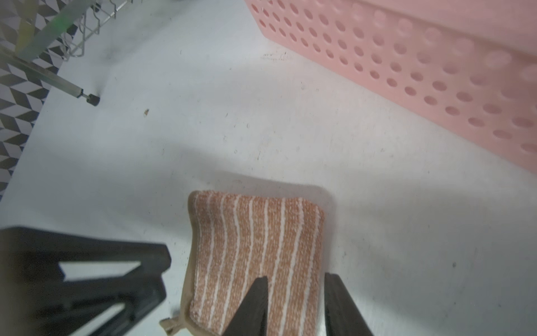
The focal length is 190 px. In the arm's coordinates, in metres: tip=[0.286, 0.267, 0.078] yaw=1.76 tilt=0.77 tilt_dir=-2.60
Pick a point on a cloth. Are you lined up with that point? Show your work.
Cloth: at (255, 240)
Going straight down, the gripper lands at: (302, 260)
Gap right in the image ~ -0.040 m
Gap up in the image ~ 0.012 m
Image right, in the arm's axes = (cos(yaw), sin(yaw)) = (cos(1.76), sin(1.76)) = (-0.188, 0.982)
Image up, in the arm's axes = (-sin(yaw), cos(yaw)) = (-0.982, -0.188)
Move = gap right * image right + gap up * image up = -0.040 * (-0.188, 0.982) + 0.012 * (-0.982, -0.188) = (-0.004, -0.042) m
Goal = tip + move = (0.286, 0.267) + (-0.004, -0.042) = (0.282, 0.225) m
Length of the move = sqrt((-0.004)**2 + (-0.042)**2) = 0.042 m
Lined up (within 0.02 m)? 0.042 >= 0.02, so no
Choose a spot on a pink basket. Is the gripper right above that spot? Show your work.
Pink basket: at (406, 58)
Going straight down, the gripper lands at: (302, 260)
Gap right in the image ~ 0.072 m
Gap up in the image ~ 0.115 m
Image right, in the arm's axes = (cos(yaw), sin(yaw)) = (cos(1.76), sin(1.76)) = (-0.188, 0.982)
Image up, in the arm's axes = (-sin(yaw), cos(yaw)) = (-0.982, -0.188)
Move = gap right * image right + gap up * image up = 0.072 * (-0.188, 0.982) + 0.115 * (-0.982, -0.188) = (-0.126, 0.049) m
Goal = tip + move = (0.286, 0.267) + (-0.126, 0.049) = (0.160, 0.316) m
Length of the move = sqrt((-0.126)**2 + 0.049**2) = 0.135 m
Lined up (within 0.02 m)? 0.135 >= 0.02, so no
